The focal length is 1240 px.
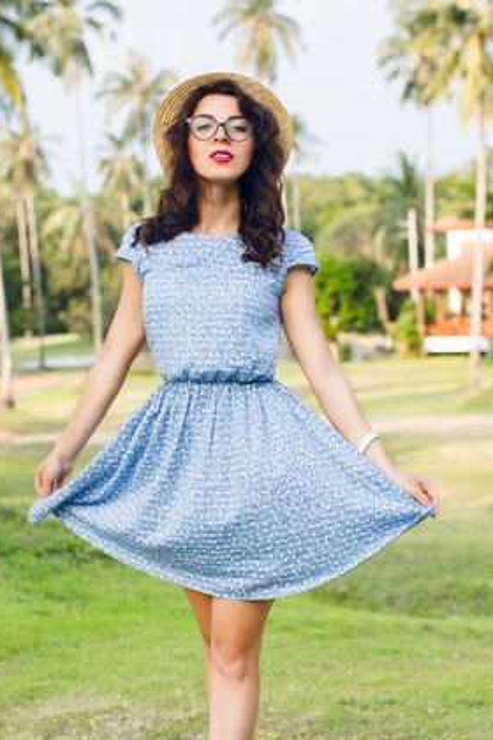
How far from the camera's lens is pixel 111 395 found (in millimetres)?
3218

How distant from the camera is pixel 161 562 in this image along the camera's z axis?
3.02 m

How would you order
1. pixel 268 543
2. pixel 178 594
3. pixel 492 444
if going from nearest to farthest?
pixel 268 543 → pixel 178 594 → pixel 492 444

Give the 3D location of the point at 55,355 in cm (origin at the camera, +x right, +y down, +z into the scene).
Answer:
(-937, -73, 6084)

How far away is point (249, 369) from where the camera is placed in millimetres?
2976

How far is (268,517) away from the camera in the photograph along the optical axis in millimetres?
2863

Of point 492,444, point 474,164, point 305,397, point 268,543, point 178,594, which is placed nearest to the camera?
point 268,543

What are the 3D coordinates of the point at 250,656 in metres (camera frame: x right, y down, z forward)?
(0.01, 0.69, 2.97)

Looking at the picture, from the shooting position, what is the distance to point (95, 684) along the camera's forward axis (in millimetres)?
5042

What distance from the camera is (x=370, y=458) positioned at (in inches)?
118

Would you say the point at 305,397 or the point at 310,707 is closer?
the point at 310,707

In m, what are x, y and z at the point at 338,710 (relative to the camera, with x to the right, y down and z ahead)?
(0.33, 1.22, 4.39)

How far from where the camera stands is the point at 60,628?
6.39 m

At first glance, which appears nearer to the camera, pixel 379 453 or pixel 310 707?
pixel 379 453

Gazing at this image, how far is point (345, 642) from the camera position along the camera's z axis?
629 cm

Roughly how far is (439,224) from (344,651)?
44.3 m

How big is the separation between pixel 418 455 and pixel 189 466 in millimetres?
15481

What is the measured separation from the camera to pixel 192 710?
439 cm

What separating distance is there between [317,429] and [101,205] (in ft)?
221

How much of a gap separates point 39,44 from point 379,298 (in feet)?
81.7

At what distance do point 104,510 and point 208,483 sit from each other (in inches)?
12.3

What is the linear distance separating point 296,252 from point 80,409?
0.68 meters

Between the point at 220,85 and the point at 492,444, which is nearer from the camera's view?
the point at 220,85
